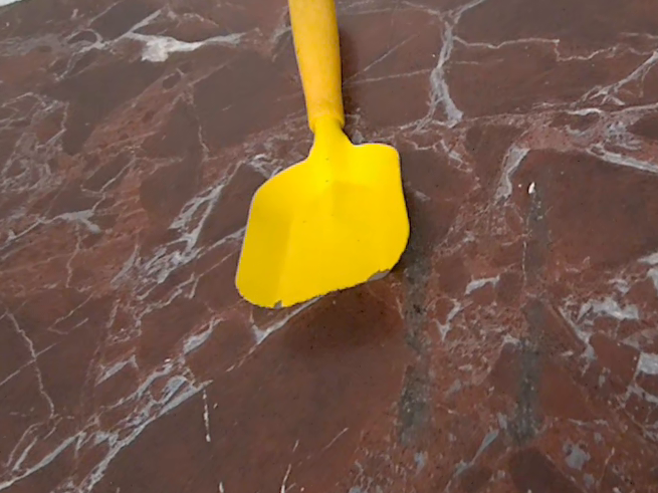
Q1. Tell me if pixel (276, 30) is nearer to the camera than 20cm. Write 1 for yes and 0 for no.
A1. 0

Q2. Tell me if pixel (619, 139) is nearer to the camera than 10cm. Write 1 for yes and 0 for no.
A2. 0

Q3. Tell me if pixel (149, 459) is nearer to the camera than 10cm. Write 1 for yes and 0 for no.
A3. 0

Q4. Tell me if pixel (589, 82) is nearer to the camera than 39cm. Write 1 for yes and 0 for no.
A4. 1

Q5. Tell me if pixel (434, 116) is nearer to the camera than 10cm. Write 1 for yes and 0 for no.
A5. 0

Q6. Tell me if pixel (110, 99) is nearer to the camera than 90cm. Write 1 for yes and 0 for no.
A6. 1

